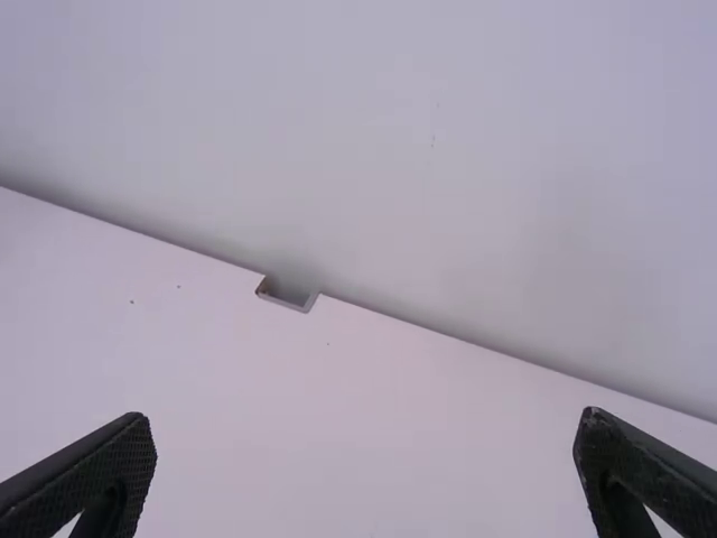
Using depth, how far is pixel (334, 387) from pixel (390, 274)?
The distance is about 0.127 m.

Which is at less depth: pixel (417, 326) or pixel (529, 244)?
Looks like pixel (529, 244).

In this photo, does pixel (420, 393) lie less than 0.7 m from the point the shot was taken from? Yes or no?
yes

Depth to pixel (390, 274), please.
Around 0.456 m.

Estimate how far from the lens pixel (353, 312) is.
0.474 m, roughly.

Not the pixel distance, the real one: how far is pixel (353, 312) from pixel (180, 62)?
Roughly 0.284 m in a straight line.

